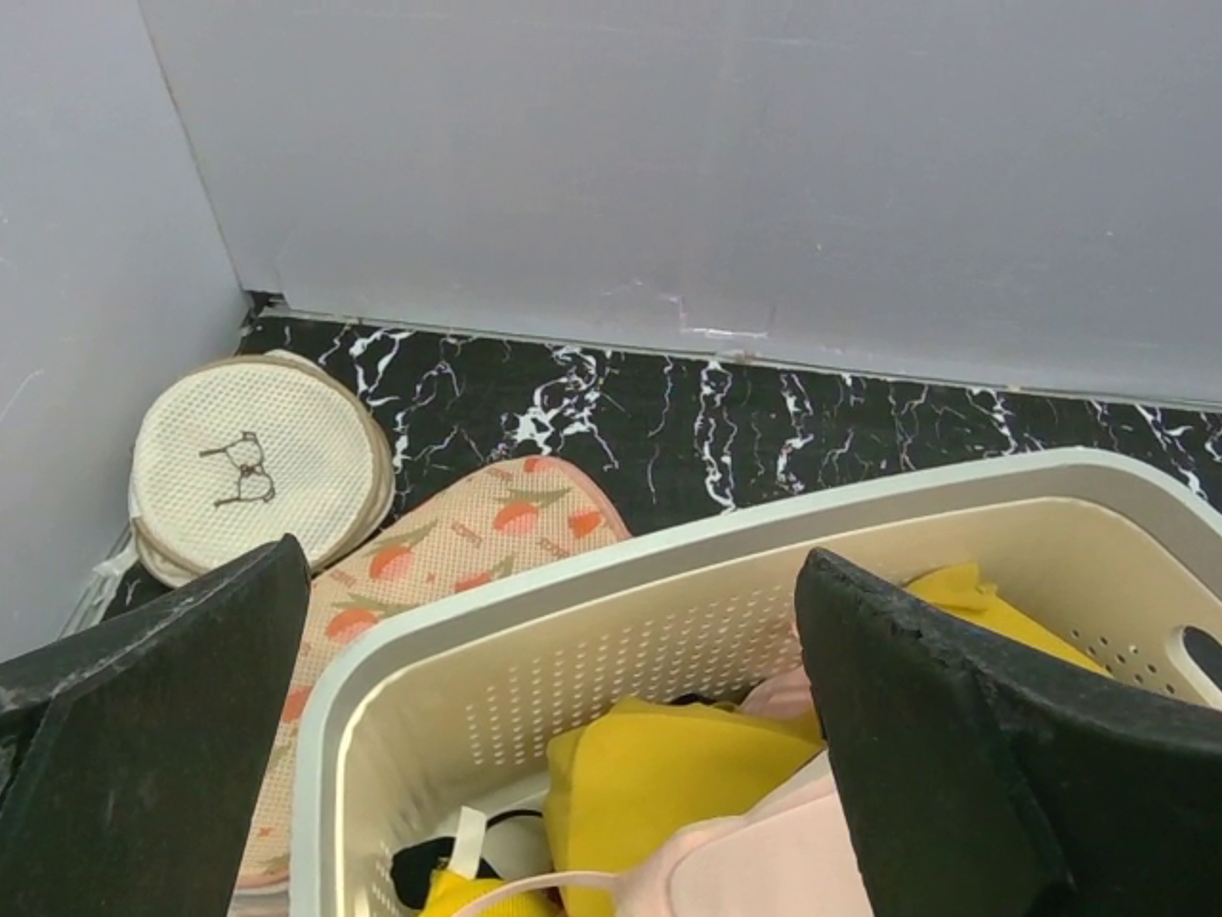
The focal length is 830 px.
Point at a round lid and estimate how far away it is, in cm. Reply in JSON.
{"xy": [260, 447], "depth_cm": 54.7}
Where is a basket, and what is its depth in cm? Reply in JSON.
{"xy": [653, 619], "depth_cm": 34.9}
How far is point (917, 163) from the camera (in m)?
0.54
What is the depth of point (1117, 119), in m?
0.50
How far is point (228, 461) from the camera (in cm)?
53.7
